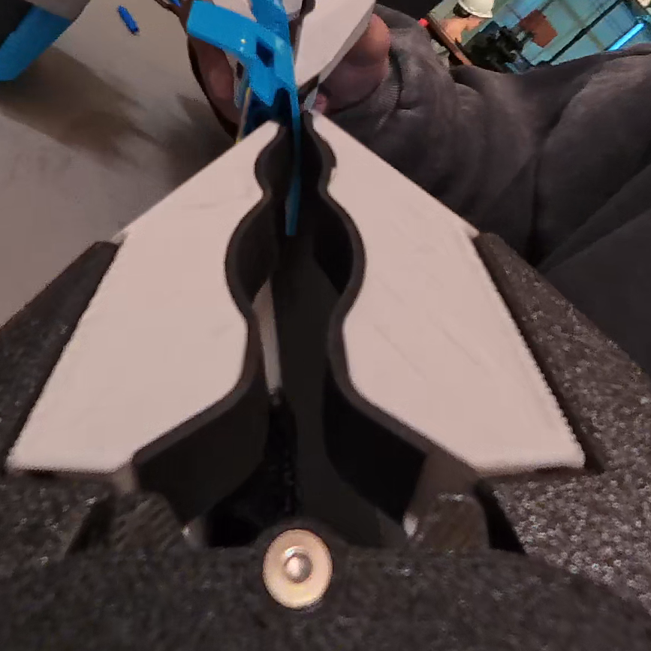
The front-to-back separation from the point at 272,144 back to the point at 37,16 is 8.6 cm.
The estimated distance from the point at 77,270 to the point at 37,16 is 17.0 cm.
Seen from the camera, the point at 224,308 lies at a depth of 8.3 cm.
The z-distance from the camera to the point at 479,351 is 8.0 cm.
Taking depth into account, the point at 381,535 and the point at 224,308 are 15.4 cm apart.
